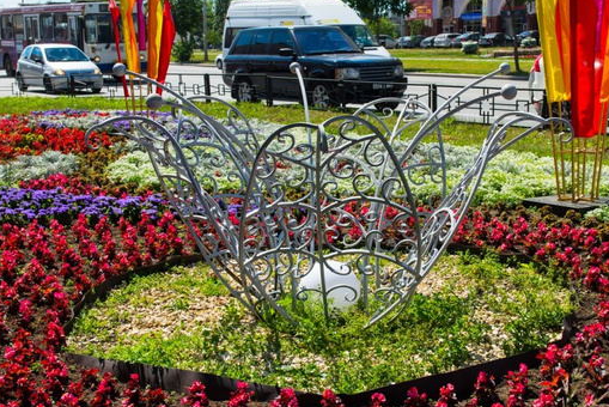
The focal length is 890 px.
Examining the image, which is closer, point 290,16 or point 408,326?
point 408,326

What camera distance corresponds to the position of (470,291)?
5.86m

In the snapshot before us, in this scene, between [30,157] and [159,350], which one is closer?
[159,350]

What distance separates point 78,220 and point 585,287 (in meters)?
4.31

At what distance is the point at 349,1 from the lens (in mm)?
51255

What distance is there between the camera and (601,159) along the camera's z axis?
8.06 m

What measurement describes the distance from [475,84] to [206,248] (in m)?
2.41

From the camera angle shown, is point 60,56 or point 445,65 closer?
point 60,56

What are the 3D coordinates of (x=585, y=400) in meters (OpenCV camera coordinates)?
(1.30, 0.91, 4.01)

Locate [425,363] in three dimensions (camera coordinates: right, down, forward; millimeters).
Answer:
(644, 851, 4687)

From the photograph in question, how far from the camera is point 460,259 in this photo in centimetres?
662

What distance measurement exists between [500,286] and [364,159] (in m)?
1.29

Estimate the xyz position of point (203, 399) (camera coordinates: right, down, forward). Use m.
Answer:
(-0.47, 0.93, 4.25)

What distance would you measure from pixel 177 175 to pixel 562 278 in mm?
2842

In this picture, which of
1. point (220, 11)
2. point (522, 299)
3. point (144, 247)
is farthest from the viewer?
point (220, 11)

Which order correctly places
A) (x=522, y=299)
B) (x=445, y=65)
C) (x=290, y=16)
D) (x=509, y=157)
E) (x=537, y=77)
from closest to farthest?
(x=522, y=299) < (x=509, y=157) < (x=537, y=77) < (x=290, y=16) < (x=445, y=65)

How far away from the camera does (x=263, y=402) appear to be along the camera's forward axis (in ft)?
14.5

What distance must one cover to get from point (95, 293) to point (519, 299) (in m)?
2.81

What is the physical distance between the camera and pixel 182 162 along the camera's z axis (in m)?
4.69

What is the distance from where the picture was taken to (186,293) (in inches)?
239

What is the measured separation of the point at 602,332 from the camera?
16.2ft

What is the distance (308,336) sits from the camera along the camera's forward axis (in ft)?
16.3

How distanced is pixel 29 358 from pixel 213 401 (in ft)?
3.77
